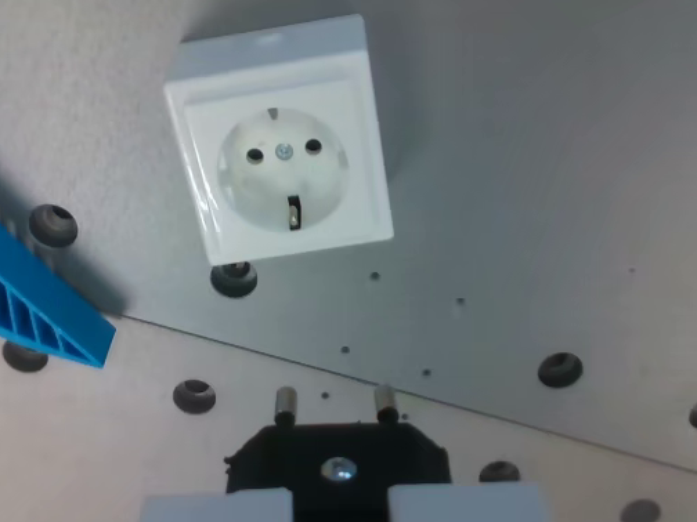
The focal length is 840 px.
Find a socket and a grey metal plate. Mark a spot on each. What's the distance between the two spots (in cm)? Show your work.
Socket: at (271, 107), depth: about 24.3 cm
Grey metal plate: at (567, 90), depth: about 29.1 cm
Gap in the image plane: about 10.0 cm
Depth gap = 29.1 - 24.3 = 4.8 cm
Distance = sqrt(gap in the image plane^2 + depth gap^2) = sqrt(10.0^2 + 4.8^2) = 11.1 cm
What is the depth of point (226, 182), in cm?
25.8
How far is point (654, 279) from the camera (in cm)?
32.6
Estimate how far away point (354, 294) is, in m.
0.329
